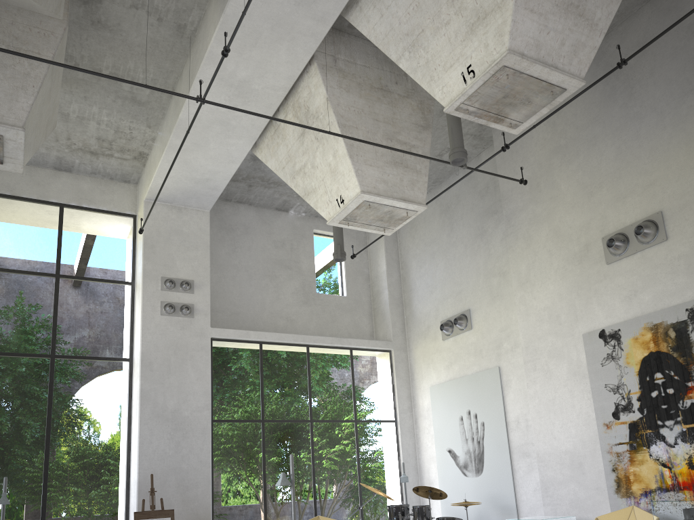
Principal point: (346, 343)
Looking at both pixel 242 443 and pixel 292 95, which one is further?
pixel 242 443

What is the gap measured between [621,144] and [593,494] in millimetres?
5515

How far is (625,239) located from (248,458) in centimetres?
2133

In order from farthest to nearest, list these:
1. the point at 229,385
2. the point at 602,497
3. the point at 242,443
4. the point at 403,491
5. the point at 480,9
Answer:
1. the point at 229,385
2. the point at 242,443
3. the point at 403,491
4. the point at 602,497
5. the point at 480,9

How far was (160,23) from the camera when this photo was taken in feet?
29.3

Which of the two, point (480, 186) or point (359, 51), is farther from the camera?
point (480, 186)

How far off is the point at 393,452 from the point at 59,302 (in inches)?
769

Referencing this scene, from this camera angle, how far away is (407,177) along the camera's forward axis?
362 inches

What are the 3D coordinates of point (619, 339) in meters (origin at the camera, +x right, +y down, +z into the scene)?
(4.17, -0.05, 9.11)

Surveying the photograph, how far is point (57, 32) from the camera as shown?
727cm

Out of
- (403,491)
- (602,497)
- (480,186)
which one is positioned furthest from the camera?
(403,491)

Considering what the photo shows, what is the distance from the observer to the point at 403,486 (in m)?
13.9

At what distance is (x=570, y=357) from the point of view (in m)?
9.93

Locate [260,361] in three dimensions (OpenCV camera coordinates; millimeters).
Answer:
(-1888, 419, 13005)

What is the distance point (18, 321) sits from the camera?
86.5 ft

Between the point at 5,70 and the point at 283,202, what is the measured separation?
8.10 meters

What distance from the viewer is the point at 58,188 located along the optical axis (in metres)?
12.5

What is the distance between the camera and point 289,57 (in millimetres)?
8722

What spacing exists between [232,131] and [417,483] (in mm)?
8759

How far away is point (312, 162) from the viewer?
9570mm

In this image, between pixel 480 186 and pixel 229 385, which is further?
pixel 229 385

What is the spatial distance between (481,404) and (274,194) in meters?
6.86

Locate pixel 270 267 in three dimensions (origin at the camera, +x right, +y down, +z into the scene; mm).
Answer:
(-1874, -1827, 14500)
